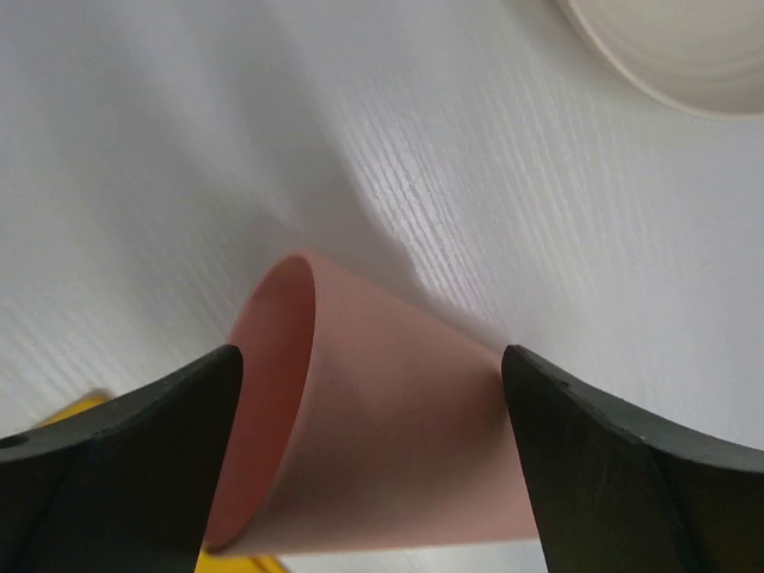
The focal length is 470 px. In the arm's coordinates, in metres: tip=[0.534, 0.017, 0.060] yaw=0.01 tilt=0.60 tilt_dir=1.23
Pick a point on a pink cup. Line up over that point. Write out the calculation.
Pink cup: pixel (382, 442)
Going straight down, the gripper lands at: (370, 354)
Error right in the image ≈ -0.007 m, ignoring height (the point only appears right of the landing spot because of the viewpoint)
Error up in the image ≈ -0.003 m
Image right, in the arm's axes = (cos(yaw), sin(yaw)) = (cos(0.01), sin(0.01)) = (1.000, 0.010)
Image up, in the arm's axes = (-sin(yaw), cos(yaw)) = (-0.010, 1.000)
Move = error right × image right + error up × image up = -0.007 × (1.000, 0.010) + (-0.003) × (-0.010, 1.000) = (-0.007, -0.003) m
New position = tip + move = (0.534, 0.017) + (-0.007, -0.003) = (0.527, 0.014) m
Length of the move = √((-0.007)² + (-0.003)²) = 0.008 m
Lined up before moving (within 0.02 m)? 0.008 < 0.02, so yes
